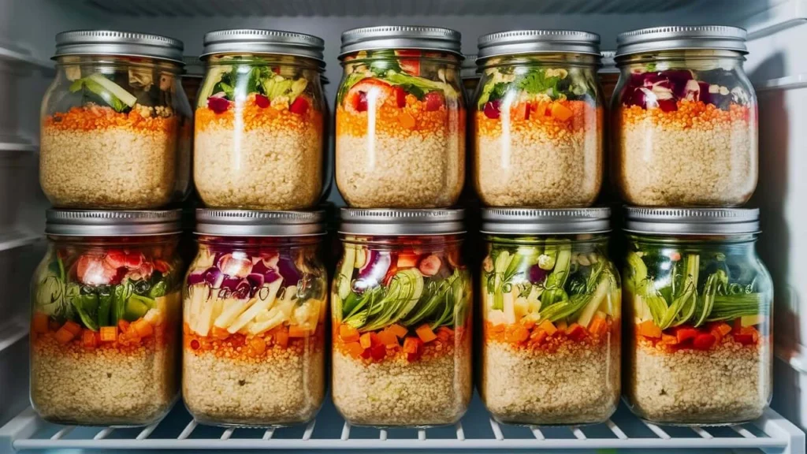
What is the maximum extent of the mason jar at <697, 316>?
1: 13.2 cm 2: 1.7 cm 3: 3.3 cm 4: 6.6 cm
1
Any idea how wide the mason jar at <697, 316> is?
1: 4.7 cm 2: 2.6 cm 3: 1.4 cm 4: 8.6 cm
4
If you measured the glass jar at <402, 318> with a tape, what would you get along its longest side?
1: 6.0 cm 2: 13.1 cm
2
What's the glass jar at <402, 318>'s width?
1: 8.4 cm 2: 5.9 cm 3: 16.7 cm 4: 11.8 cm
1
